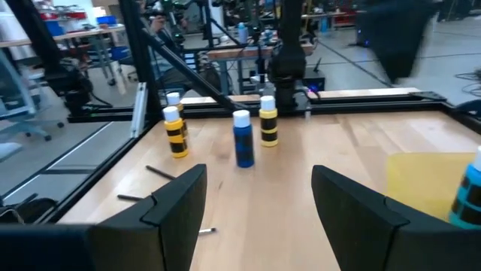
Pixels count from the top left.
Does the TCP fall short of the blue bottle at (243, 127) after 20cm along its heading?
Yes.

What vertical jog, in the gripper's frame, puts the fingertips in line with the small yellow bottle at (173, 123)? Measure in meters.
0.09m down.

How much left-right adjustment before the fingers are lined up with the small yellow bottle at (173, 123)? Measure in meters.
0.14m left.

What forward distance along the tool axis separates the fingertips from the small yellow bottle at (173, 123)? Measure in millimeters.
346mm.

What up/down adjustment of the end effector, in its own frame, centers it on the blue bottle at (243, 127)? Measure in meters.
0.08m down.

